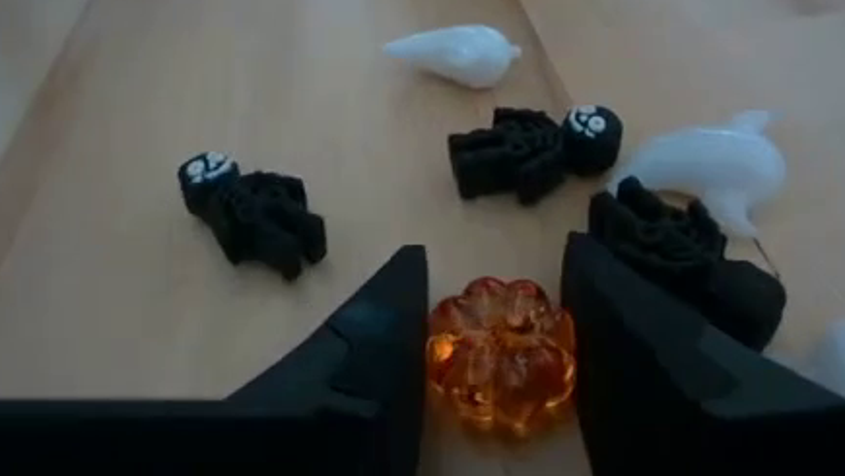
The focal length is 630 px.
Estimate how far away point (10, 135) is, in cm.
16.7
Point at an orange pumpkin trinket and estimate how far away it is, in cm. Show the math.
Pixel: (502, 364)
Endpoints: (501, 280), (501, 424)
Size in the image = 424 - 280 = 144 px
Actual size: about 2.2 cm
Depth = focal length * actual size / size in the image = 630 * 2.2 / 144 = 9.6 cm
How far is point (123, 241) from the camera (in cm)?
13.7
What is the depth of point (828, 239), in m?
0.126
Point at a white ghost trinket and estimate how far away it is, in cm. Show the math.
Pixel: (708, 162)
Endpoints: (651, 139), (781, 184)
Size in the image = sqrt((781 - 651)^2 + (184 - 139)^2) = 138 px
Actual size: about 2.7 cm
Depth = focal length * actual size / size in the image = 630 * 2.7 / 138 = 12.3 cm
